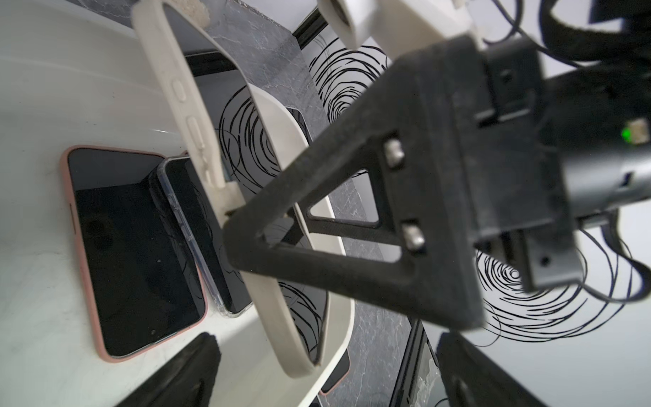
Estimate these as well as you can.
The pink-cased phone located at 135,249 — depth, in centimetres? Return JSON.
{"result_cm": 18}
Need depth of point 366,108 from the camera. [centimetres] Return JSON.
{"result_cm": 6}
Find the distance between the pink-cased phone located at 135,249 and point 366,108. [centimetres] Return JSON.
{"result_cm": 21}
